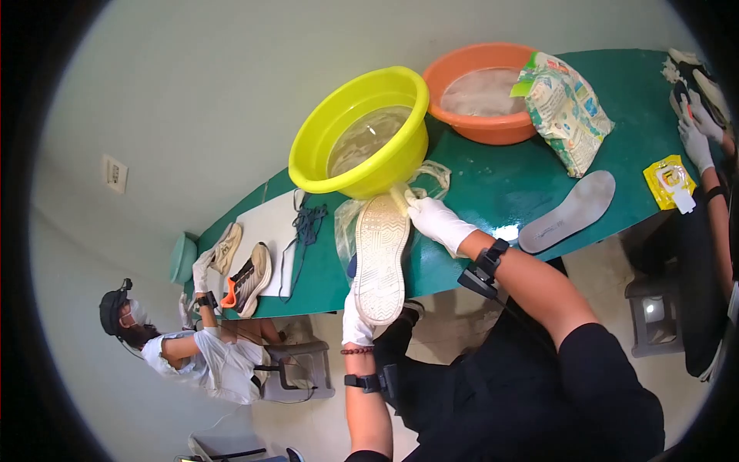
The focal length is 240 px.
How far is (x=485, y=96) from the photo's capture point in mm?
483

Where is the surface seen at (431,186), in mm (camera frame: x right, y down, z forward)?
(97, -95, 526)

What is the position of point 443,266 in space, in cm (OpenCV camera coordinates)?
(10.9, 7.6, 45.4)

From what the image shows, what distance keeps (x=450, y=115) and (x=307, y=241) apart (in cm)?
49.4

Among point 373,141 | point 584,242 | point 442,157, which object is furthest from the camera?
point 373,141

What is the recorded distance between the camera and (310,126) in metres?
0.595

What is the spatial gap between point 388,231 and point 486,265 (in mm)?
204

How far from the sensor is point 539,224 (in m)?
0.380

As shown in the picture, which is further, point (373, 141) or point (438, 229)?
point (373, 141)

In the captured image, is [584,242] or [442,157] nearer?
[584,242]

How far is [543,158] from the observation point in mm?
409

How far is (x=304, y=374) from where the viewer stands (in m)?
1.348

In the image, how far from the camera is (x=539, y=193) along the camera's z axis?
0.402 metres

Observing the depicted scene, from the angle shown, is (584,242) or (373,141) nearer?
(584,242)

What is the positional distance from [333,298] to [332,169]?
34.9 cm

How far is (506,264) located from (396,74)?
1.734 ft

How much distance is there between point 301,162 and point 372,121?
236mm

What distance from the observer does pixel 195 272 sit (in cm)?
69.1

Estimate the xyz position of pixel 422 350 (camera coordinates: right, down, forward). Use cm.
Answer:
(16.2, 57.8, 100.8)

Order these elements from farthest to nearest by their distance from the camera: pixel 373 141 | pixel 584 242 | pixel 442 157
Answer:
pixel 373 141 → pixel 442 157 → pixel 584 242

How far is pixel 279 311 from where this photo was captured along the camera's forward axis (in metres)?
0.626

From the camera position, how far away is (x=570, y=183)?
0.371 metres

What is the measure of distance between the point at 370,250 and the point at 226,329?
1.075 m
